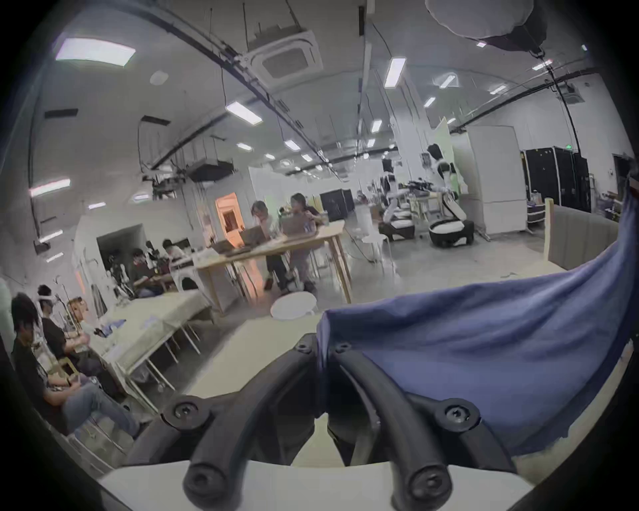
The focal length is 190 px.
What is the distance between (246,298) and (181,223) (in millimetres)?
5621

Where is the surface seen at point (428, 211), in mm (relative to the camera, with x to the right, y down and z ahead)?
(2243, -921, 3437)

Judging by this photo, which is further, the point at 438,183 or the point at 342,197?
the point at 342,197

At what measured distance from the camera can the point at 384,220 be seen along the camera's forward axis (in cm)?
347.3

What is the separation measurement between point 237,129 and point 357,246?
6.645m

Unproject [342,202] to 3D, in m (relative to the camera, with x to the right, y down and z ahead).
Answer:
(0.965, -2.274, 7.745)

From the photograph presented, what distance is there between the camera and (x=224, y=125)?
540.0 centimetres

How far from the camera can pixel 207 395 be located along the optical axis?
0.539 m

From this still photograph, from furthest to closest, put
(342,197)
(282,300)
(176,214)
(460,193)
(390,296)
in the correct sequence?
(342,197) > (176,214) > (460,193) > (390,296) > (282,300)

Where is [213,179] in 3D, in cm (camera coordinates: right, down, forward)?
(-402.9, -290.3, 605.5)

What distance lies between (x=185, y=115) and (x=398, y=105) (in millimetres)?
6425

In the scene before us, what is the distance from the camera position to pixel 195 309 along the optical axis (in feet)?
4.916

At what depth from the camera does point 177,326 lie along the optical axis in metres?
1.223

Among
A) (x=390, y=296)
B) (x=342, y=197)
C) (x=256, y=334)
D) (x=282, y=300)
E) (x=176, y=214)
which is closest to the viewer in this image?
(x=256, y=334)

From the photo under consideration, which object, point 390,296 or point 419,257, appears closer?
point 390,296

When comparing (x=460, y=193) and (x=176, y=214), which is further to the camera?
(x=176, y=214)

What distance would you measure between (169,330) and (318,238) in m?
1.481

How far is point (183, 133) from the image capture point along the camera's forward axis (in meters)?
4.510

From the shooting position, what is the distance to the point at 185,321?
4.382ft

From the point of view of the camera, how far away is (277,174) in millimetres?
7897

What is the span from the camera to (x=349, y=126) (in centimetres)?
702.8

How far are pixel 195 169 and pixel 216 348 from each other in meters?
5.816

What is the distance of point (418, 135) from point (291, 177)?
551.1 cm
